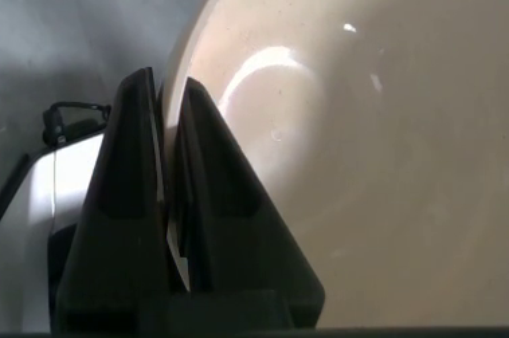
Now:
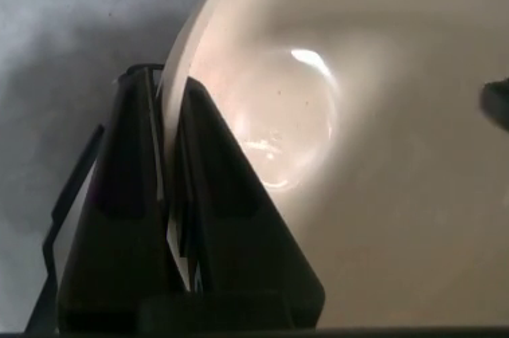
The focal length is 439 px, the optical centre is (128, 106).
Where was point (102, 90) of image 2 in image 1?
[18, 129]
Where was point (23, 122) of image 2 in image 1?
out of view
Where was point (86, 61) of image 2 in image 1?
[5, 101]
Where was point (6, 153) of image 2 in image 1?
out of view
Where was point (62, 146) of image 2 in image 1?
out of view
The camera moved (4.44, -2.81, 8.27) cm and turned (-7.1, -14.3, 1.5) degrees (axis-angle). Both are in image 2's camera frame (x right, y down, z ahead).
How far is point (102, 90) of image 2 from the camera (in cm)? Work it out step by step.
Same point in image 1: (18, 129)
Lens distortion: small
Corrected for the turn = (18, 129) rotated by (7.1, 14.3, -1.5) degrees = (130, 76)
Parallax in x = 130 - 102 = 28 px
Pixels from centre = 130 - 128 = 2 px
Depth = (focal length × move right - pixels from centre × move ahead) / parallax = (439 × 4.44 - 2 × 8.27) / 28 = (1949.16 - 16.54) / 28 = 1932.62 / 28 = 69.0 cm
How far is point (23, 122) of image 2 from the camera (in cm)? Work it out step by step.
Same point in image 1: out of view, so can't triangulate
Depth by eye ≈ 68.0 cm
